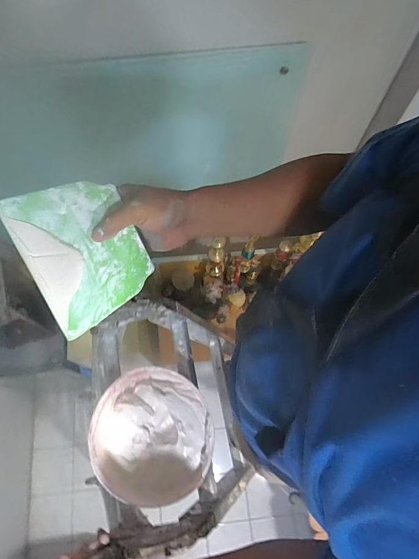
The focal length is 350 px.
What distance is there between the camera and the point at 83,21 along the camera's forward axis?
97.8cm

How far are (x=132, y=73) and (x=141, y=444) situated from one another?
1.002 m

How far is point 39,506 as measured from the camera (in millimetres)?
2185

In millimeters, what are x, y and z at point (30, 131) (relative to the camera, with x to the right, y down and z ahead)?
(-618, -508, 1228)

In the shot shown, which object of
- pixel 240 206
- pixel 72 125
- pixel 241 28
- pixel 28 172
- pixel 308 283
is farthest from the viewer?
pixel 28 172

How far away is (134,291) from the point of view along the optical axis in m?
0.413

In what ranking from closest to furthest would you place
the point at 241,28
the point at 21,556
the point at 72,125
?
1. the point at 241,28
2. the point at 72,125
3. the point at 21,556

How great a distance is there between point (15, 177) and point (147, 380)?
112.8cm

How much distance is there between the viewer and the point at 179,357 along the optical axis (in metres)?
0.667

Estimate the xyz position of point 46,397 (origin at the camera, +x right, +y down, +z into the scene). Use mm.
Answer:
(-1128, 816, 2379)

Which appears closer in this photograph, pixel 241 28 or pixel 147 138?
pixel 241 28

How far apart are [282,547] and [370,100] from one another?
1.552 meters

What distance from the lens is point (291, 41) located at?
1.078m

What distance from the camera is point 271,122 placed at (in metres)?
1.339

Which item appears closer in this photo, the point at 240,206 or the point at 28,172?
the point at 240,206

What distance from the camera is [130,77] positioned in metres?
1.060

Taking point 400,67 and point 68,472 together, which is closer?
point 400,67

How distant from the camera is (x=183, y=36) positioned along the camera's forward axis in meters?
1.115

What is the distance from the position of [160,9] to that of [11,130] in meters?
0.640

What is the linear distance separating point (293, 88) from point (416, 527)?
1.278m

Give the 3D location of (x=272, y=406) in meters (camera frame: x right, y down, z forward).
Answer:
(0.069, 0.138, 0.375)

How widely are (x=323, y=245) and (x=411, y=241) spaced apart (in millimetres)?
108

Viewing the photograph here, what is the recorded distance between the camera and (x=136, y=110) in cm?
118.9
